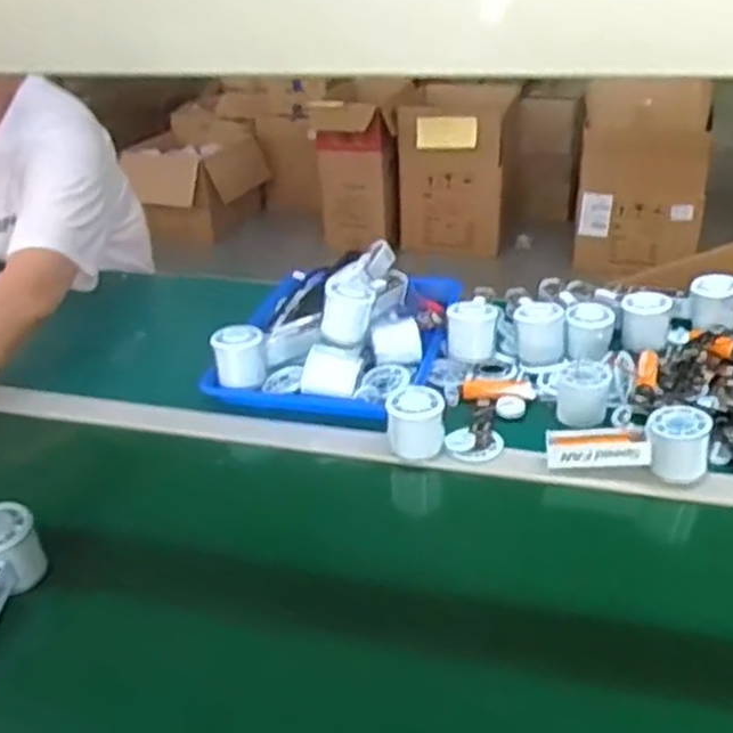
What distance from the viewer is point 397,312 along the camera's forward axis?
1036mm

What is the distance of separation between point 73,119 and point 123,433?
473 millimetres

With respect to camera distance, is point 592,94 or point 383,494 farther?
point 592,94

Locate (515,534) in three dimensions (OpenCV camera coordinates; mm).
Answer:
(156, 175, 860)

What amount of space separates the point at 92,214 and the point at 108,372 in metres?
0.224

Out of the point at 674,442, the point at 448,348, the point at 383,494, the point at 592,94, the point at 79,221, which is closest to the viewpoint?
the point at 674,442

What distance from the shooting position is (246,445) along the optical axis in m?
0.957

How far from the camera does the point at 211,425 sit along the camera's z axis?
974 mm

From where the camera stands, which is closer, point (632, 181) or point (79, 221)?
point (79, 221)

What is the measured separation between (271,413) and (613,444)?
1.249 ft

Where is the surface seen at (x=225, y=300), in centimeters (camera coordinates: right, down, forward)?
(-19.8, -9.2, 118.4)

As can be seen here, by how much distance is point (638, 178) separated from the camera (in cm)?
275.0

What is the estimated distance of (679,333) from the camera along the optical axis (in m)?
1.016

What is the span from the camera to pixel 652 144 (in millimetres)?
2671

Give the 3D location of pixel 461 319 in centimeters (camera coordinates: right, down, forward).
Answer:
(11.0, -5.4, 96.9)

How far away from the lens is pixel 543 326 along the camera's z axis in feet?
3.147

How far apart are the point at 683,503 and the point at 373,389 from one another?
341 mm

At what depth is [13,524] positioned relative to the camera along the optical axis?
2.267ft

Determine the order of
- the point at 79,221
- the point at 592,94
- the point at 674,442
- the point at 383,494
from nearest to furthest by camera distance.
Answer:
the point at 674,442 → the point at 383,494 → the point at 79,221 → the point at 592,94

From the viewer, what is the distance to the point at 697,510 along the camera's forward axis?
792mm

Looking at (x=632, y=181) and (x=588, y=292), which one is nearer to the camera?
(x=588, y=292)

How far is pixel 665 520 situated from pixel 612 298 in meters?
0.330

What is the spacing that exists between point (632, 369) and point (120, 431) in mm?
567
